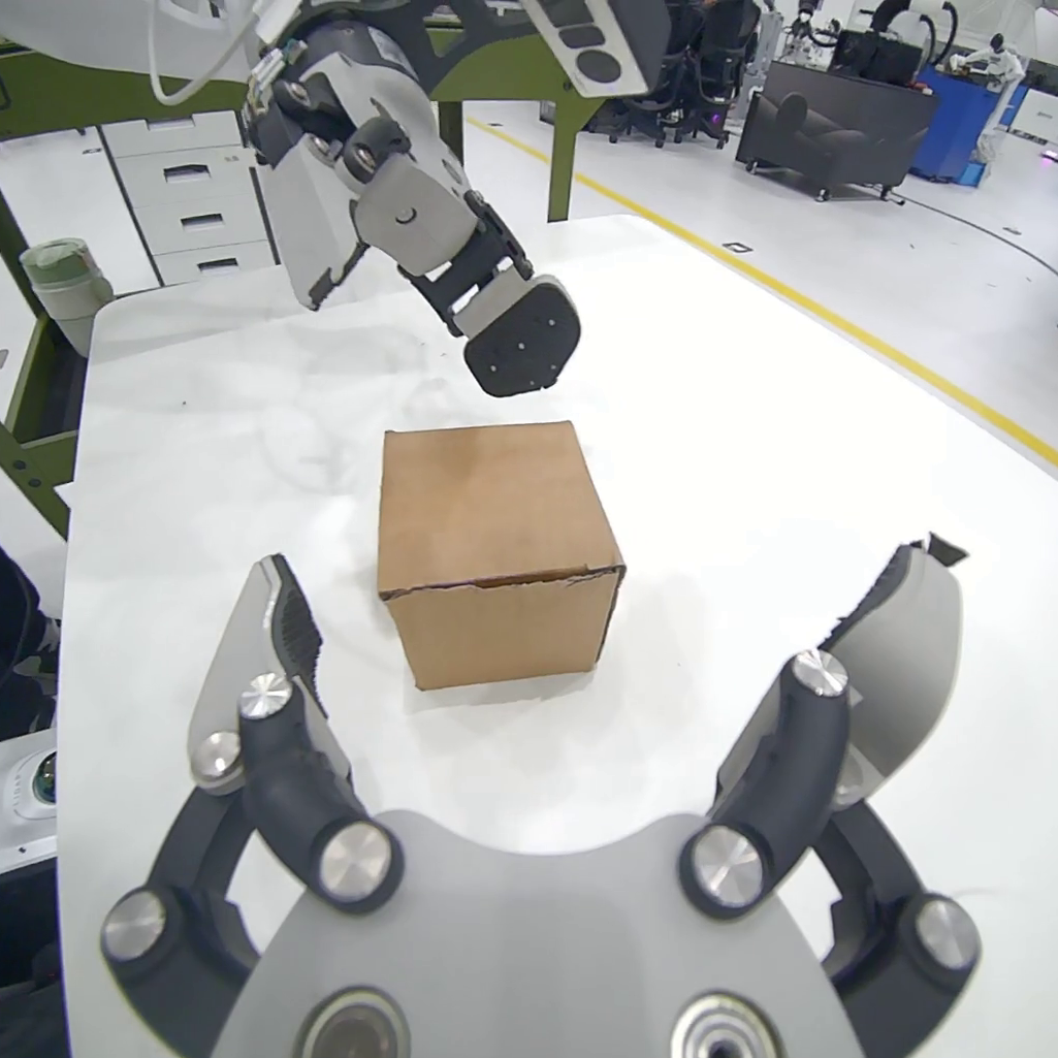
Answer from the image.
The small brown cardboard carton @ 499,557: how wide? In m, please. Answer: The small brown cardboard carton @ 499,557: about 0.083 m.
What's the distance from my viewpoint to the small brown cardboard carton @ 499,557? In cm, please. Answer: It's 17.3 cm away.
